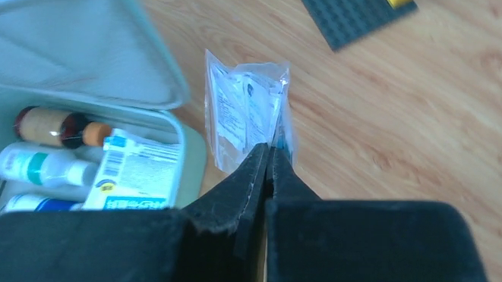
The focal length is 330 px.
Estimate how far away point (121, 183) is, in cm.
35.1
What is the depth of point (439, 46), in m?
0.420
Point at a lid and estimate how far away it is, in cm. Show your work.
Location: (83, 169)
Endpoints: (79, 186), (84, 161)
Span in the image = sqrt((84 - 79)^2 + (186 - 161)^2) = 25 px
True span: about 2.8 cm
Distance from the camera = focal length * true span / span in the image = 330 * 2.8 / 25 = 37.0 cm
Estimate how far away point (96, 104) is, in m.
0.338
